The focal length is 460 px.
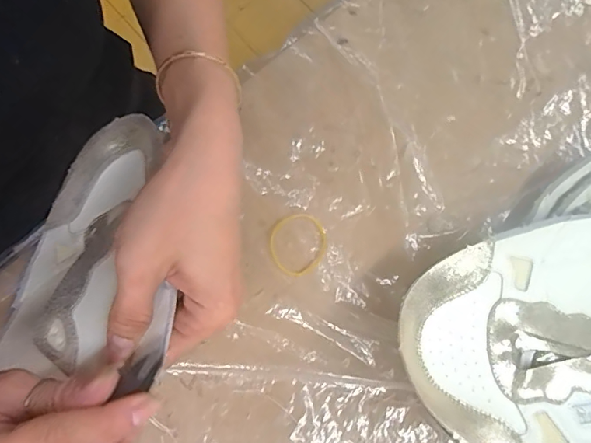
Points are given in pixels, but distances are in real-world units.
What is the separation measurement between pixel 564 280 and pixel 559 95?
166 millimetres

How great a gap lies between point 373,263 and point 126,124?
207mm

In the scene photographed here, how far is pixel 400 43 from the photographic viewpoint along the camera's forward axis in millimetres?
392

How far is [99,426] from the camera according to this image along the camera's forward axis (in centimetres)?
18.8

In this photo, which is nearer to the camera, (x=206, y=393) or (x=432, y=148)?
(x=206, y=393)

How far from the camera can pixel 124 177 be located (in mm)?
328

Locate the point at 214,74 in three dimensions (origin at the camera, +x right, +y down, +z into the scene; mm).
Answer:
(-45, -80, 250)

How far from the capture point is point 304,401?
32.7 centimetres

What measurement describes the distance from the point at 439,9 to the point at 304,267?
255 mm

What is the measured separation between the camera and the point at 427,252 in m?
0.342

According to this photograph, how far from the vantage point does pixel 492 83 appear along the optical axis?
38.2cm

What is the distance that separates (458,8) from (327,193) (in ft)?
0.670

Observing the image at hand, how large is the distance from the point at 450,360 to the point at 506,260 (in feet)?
0.245

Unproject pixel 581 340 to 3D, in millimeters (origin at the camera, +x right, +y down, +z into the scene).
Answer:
(184, 77, 292)

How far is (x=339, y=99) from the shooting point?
1.237ft

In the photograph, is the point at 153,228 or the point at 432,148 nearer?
the point at 153,228

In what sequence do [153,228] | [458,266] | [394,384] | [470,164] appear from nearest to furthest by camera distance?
[153,228], [458,266], [394,384], [470,164]

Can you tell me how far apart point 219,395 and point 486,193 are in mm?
254

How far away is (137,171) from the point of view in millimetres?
325

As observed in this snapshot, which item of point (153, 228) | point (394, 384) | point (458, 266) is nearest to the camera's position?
point (153, 228)

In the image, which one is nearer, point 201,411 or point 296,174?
point 201,411

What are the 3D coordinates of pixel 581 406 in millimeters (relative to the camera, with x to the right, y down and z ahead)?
(174, 112, 277)

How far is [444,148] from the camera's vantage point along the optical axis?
1.211 feet
